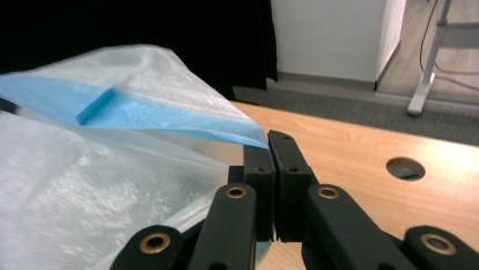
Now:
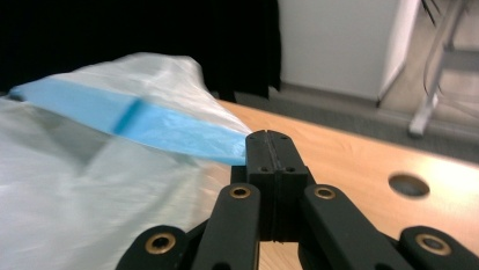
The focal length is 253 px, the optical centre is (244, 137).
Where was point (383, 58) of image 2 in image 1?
[377, 40]
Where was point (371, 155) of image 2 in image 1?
[370, 142]
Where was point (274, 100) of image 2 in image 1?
[272, 90]
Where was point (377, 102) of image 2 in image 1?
[374, 84]
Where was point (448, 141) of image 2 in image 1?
[447, 118]
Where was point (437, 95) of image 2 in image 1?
[434, 72]
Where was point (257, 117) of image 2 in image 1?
[257, 114]
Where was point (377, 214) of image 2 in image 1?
[378, 198]
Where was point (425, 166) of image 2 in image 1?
[421, 148]
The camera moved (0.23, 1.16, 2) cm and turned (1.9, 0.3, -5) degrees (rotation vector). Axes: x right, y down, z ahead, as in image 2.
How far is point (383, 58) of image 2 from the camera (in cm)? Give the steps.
Match in image 1: (377, 40)
Lens distortion: small
Without the rotation = (377, 40) rotated by (-1.9, -0.3, 5) degrees = (381, 61)
Shift in y = 61 - 58 = 3 px, too small to triangulate
Depth by eye ≈ 150.9 cm
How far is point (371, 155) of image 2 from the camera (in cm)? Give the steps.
Match in image 1: (370, 142)
Lens distortion: small
Without the rotation = (370, 142) rotated by (-1.9, -0.3, 5) degrees = (367, 161)
Shift in y = 161 - 155 = 6 px, too small to triangulate
Depth by eye ≈ 40.3 cm
